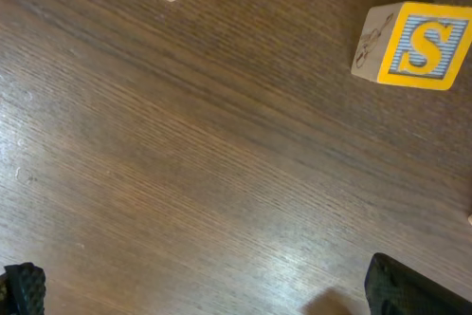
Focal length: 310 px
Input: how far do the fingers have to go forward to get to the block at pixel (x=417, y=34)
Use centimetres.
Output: 5.8 centimetres
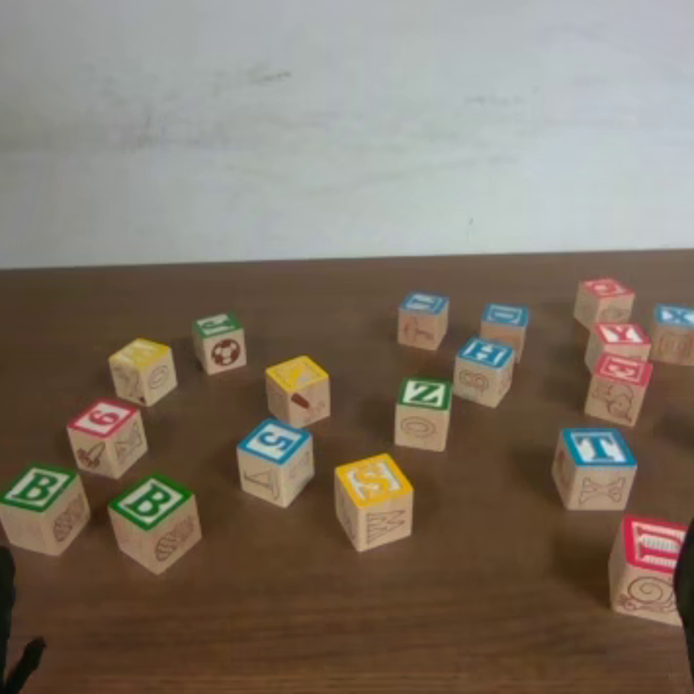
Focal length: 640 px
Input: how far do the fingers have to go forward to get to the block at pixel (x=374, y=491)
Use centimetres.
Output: 17.0 centimetres
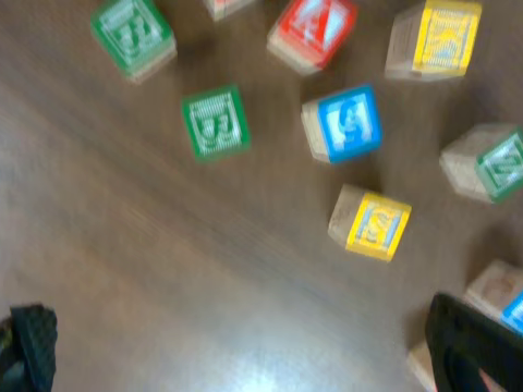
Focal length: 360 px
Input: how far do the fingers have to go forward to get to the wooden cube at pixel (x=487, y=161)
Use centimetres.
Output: 11.4 centimetres
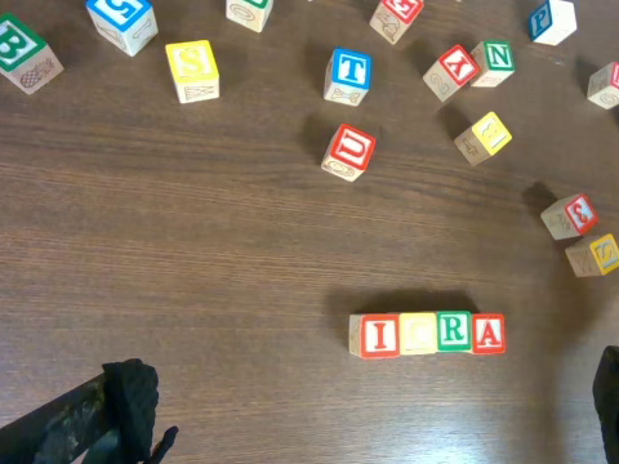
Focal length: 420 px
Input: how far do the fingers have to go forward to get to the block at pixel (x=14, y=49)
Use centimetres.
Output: 21.3 centimetres
